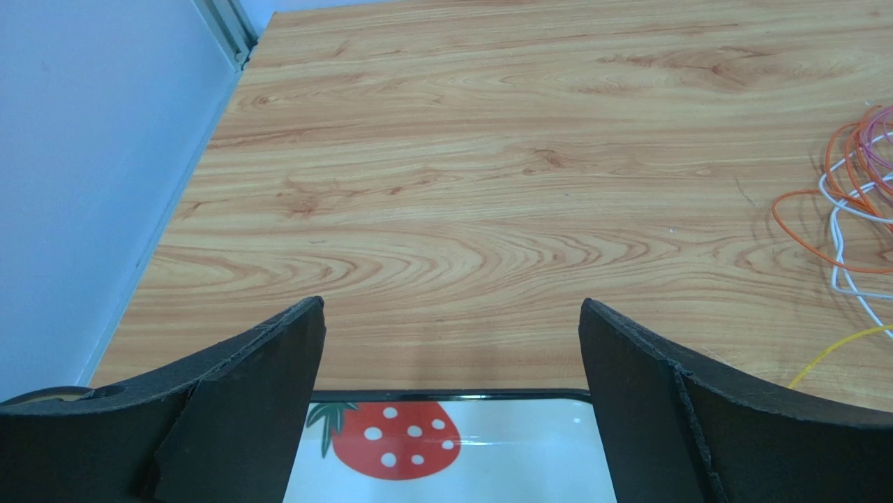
Q: How far is the white strawberry-print tray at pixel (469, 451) from where the fingertips are, in m? No need to be exact.
A: 0.11 m
